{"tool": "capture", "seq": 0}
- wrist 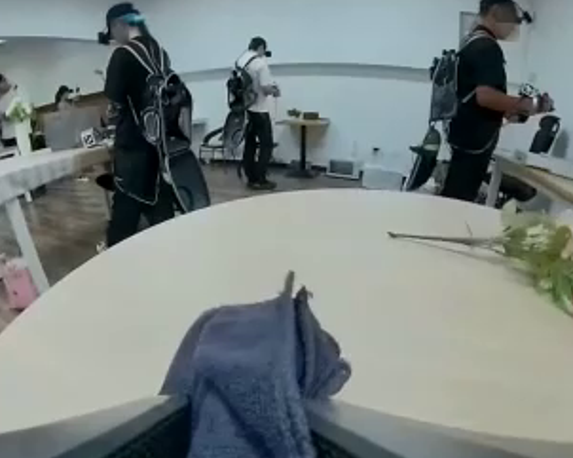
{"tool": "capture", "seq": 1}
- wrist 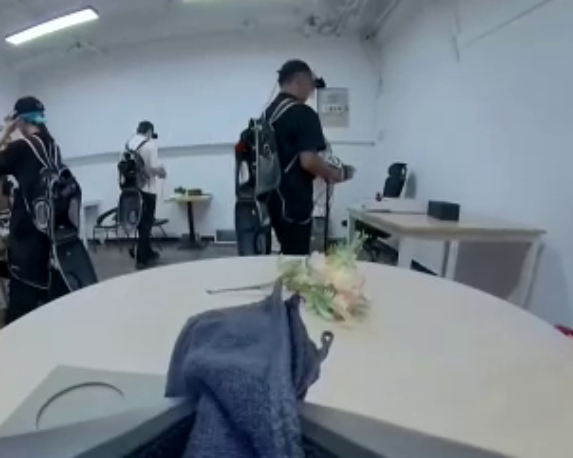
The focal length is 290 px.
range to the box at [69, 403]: 0.18 meters
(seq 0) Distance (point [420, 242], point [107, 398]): 0.43 meters
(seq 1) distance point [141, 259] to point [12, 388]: 3.44 meters
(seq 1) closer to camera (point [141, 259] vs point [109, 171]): point [141, 259]
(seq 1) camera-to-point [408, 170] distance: 3.50 meters
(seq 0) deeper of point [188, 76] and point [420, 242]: point [188, 76]
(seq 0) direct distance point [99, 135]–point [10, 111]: 0.55 meters
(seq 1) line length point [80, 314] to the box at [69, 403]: 0.34 meters
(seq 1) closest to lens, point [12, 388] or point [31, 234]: point [12, 388]
